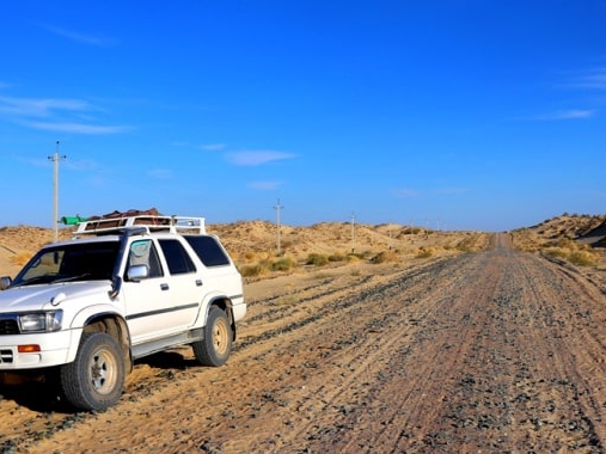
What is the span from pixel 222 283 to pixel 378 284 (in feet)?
53.0

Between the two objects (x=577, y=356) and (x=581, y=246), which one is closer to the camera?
(x=577, y=356)

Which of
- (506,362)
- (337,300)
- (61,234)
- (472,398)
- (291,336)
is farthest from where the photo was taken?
(61,234)

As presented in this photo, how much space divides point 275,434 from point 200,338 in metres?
3.47

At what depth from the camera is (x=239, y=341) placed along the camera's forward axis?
13072 mm

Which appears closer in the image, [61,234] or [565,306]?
[565,306]

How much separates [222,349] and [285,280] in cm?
2043

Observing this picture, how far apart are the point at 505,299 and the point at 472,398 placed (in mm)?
11842

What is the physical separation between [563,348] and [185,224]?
6.52 m

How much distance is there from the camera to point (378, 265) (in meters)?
44.1

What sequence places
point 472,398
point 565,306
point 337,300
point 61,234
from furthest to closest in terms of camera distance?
point 61,234, point 337,300, point 565,306, point 472,398

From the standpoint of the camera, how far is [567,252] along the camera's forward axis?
56877 mm

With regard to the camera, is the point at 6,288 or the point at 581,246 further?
the point at 581,246

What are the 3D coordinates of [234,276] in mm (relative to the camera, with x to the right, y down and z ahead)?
(-1099, 805, 11314)

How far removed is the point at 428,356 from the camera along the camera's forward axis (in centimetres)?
1079

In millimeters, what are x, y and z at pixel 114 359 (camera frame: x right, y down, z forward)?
(-2168, 1521, 8111)

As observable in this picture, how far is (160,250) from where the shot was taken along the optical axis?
9625mm

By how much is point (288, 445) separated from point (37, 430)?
2.67 meters

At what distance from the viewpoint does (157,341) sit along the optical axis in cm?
910

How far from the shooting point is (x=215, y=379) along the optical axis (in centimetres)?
956

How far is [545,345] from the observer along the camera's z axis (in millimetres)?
11537

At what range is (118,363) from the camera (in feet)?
26.7

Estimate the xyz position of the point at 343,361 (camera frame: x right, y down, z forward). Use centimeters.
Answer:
(62, 205, 1054)
